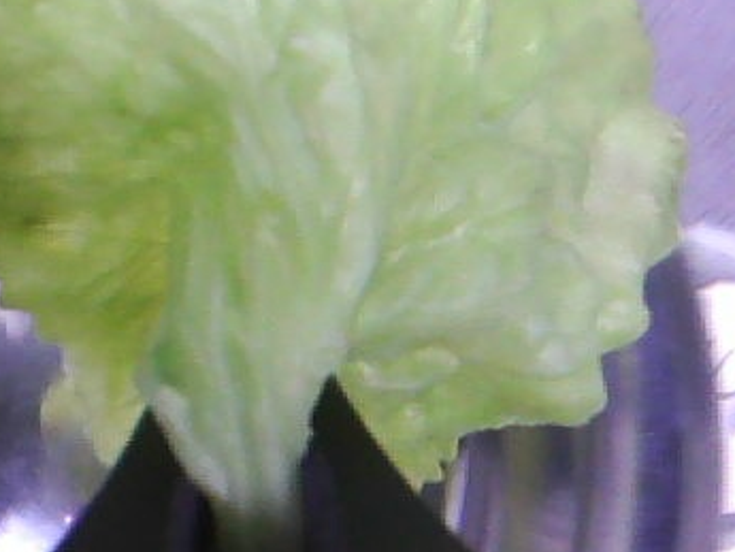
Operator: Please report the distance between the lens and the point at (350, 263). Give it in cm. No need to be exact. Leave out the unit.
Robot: 10
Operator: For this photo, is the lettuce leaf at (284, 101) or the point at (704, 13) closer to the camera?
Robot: lettuce leaf at (284, 101)
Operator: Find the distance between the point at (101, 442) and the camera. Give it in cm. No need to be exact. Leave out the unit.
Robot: 12
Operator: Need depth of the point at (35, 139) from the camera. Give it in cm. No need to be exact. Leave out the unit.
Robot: 10
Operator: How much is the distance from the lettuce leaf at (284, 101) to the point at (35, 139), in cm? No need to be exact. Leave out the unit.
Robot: 3
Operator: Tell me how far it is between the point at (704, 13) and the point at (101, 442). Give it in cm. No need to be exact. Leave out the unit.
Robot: 37
